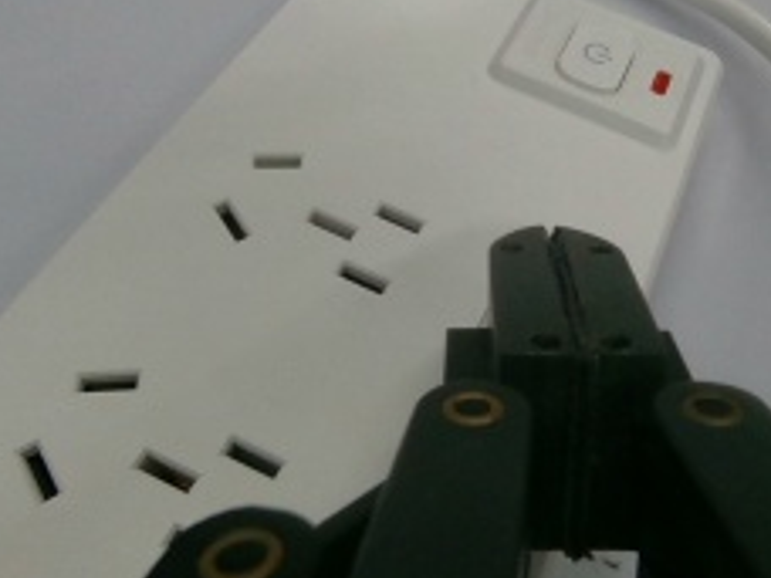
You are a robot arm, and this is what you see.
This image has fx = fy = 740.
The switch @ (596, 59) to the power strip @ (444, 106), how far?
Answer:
They're about 3.3 cm apart.
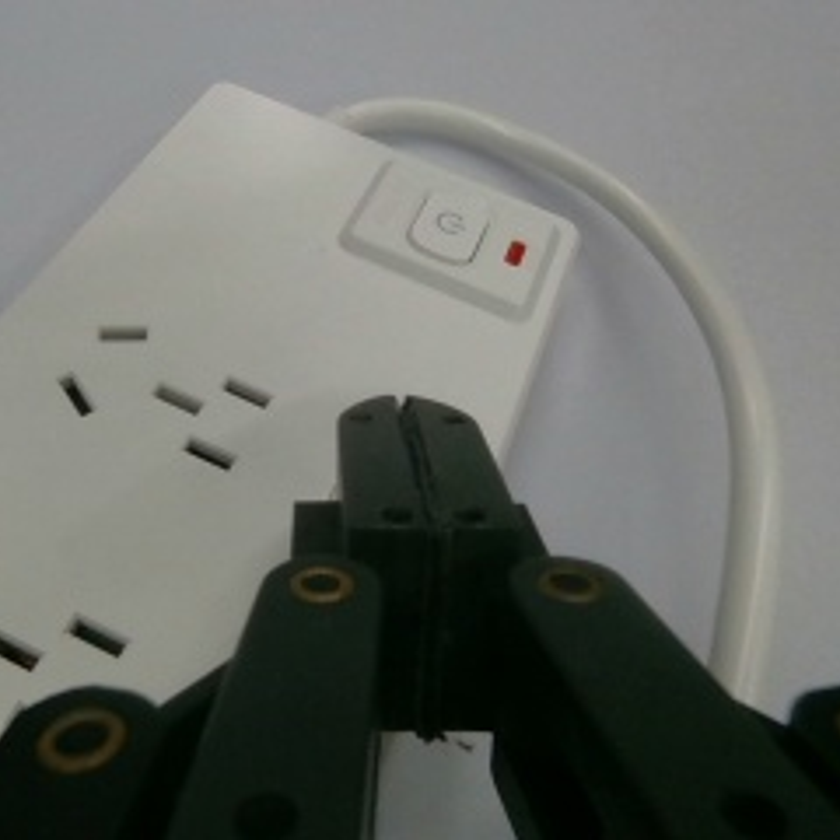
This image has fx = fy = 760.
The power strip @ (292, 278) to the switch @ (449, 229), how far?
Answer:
They're about 3.3 cm apart.
